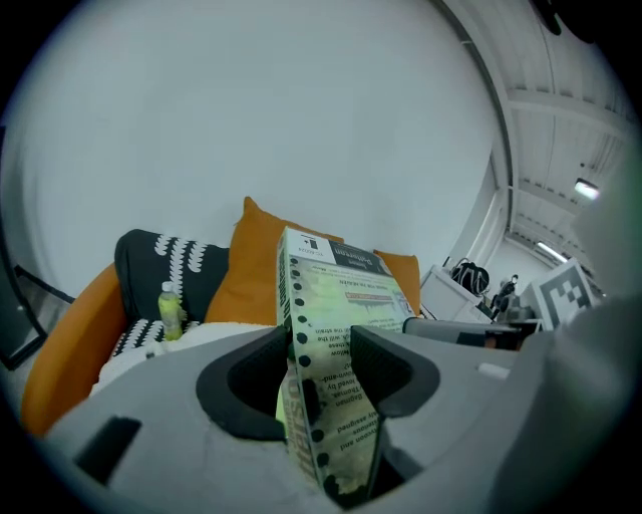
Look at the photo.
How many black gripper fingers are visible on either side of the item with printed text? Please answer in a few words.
Two black fingers.
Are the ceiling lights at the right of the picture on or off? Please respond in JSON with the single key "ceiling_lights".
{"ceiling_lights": "on"}
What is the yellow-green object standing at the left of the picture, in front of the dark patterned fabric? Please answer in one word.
Bottle
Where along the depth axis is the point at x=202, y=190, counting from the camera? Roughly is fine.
About 383 millimeters
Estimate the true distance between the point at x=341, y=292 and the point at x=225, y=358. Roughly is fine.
About 104 millimeters
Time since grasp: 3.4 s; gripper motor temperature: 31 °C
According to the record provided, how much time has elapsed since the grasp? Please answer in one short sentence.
The time elapsed since the grasp is 3.4 s.
